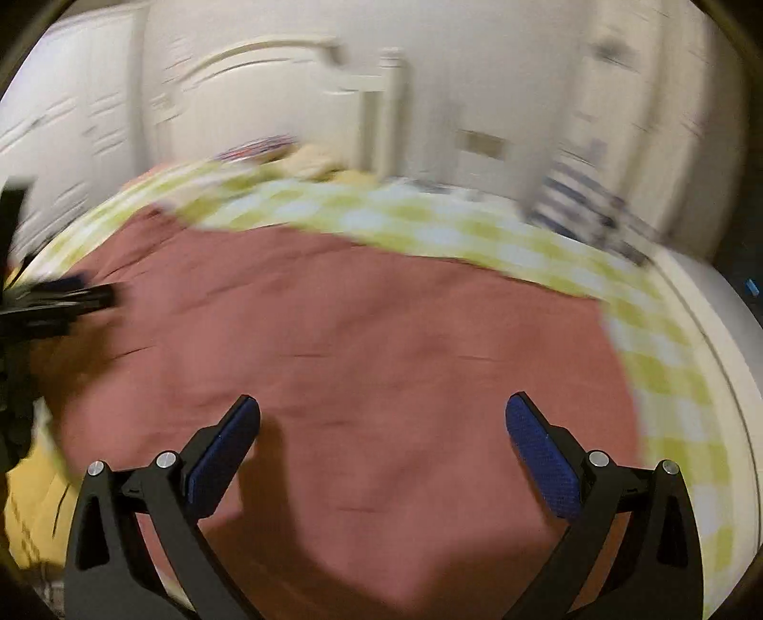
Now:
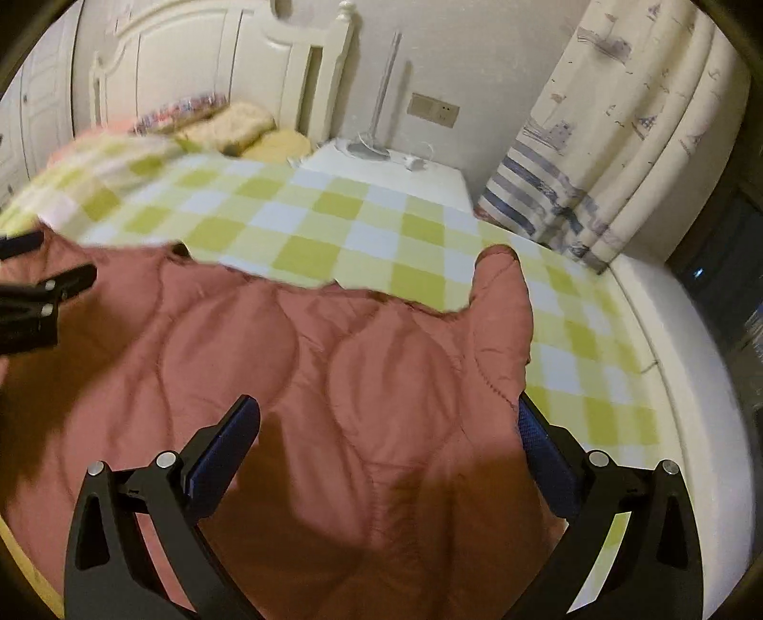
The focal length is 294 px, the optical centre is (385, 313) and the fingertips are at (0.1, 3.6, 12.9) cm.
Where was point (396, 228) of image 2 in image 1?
[450, 226]
